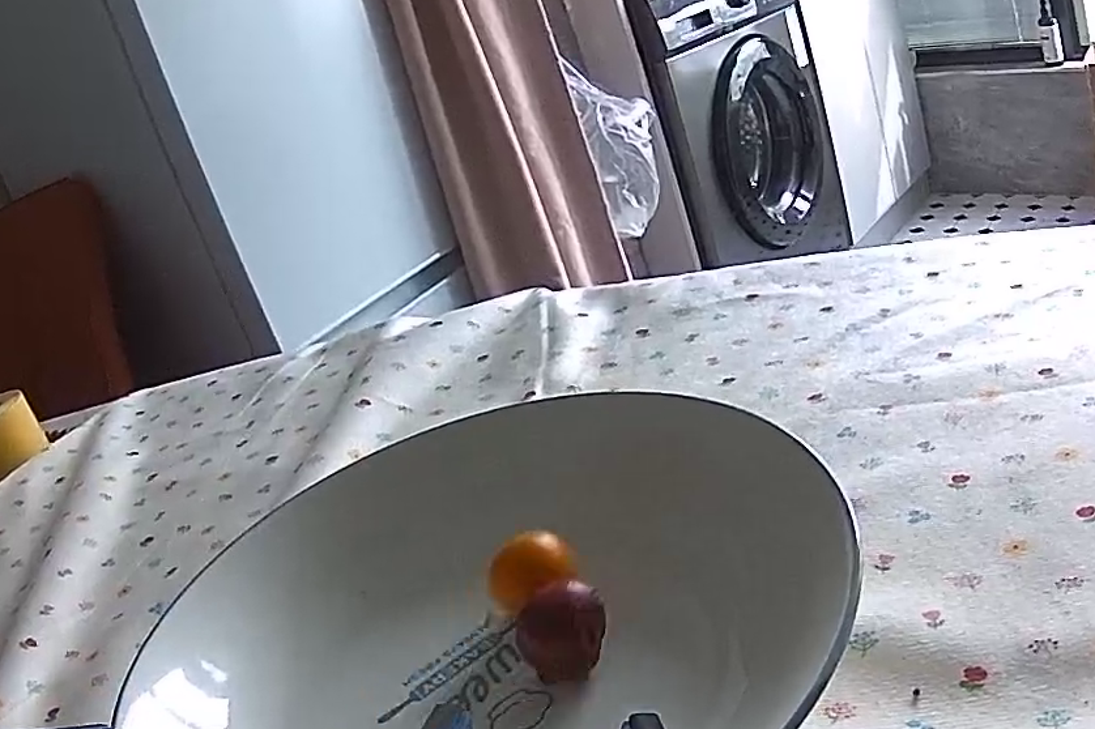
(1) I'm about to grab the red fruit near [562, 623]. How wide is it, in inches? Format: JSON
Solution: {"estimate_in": 0.9}
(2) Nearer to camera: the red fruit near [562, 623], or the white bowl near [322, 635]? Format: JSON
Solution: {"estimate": "red fruit"}
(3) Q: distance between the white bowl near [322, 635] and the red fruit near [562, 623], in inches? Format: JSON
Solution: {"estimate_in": 3.6}
